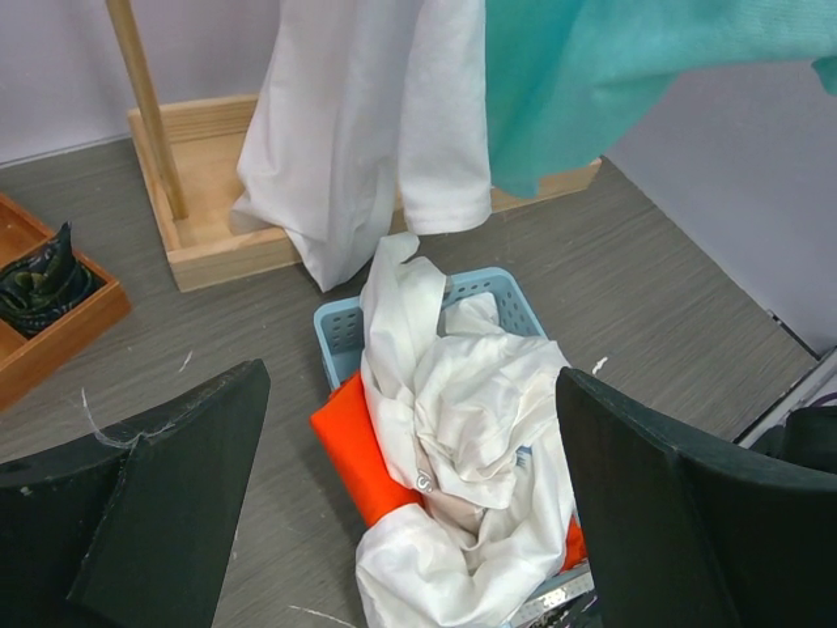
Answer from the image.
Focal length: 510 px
Question: If the photo were rotated a quarter turn clockwise, would the wooden rod at (132, 38) end up nearer the top or bottom?
Answer: top

Question: If a wipe transition reveals the image starting from the right edge, is the gripper revealed after or before the wooden rod at (132, 38)?
Answer: before

